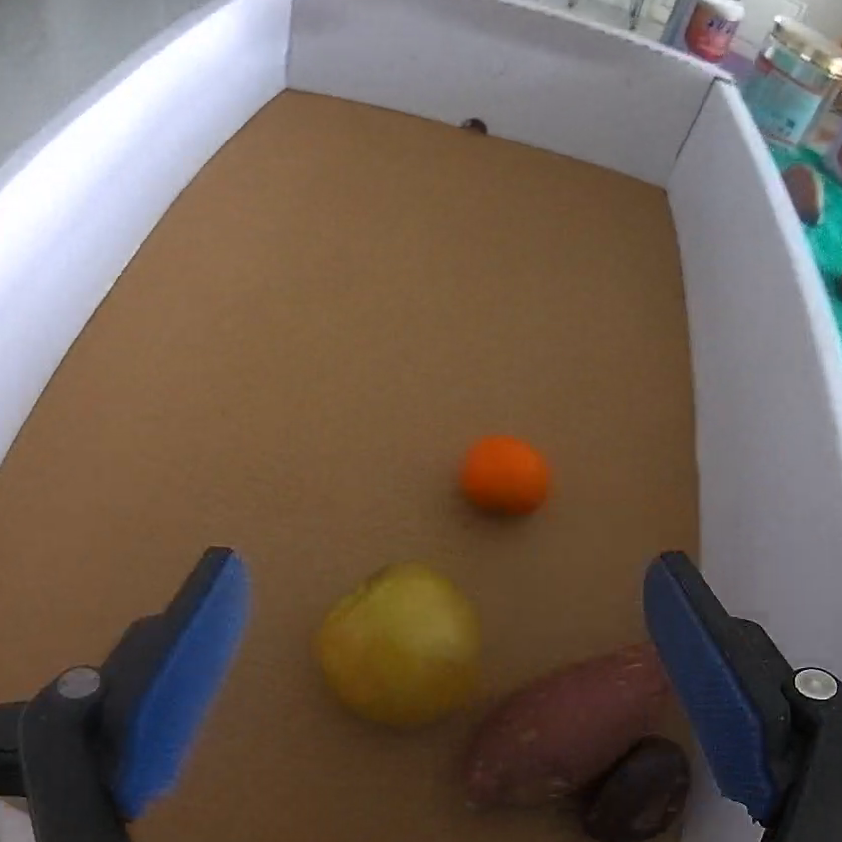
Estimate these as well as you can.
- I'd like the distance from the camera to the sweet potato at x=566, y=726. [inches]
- I'd say 6.4 inches.
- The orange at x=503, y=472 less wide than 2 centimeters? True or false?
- False.
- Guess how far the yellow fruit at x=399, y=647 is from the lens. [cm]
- 16.2 centimeters, roughly.
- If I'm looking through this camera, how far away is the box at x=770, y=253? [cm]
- Estimated at 23.5 centimeters.
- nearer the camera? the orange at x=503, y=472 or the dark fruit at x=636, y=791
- That's the dark fruit.
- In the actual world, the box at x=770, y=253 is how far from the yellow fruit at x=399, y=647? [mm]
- 216 millimeters or so.
